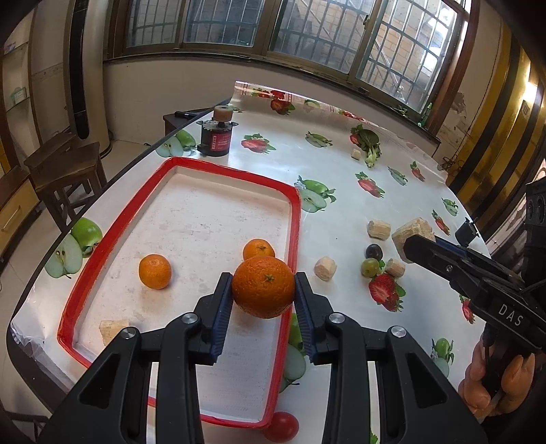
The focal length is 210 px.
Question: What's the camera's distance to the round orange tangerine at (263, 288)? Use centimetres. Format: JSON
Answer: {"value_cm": 10.4}

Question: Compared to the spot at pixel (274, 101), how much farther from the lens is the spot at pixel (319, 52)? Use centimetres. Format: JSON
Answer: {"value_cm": 50.5}

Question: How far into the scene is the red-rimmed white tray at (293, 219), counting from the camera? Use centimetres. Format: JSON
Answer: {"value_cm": 27.8}

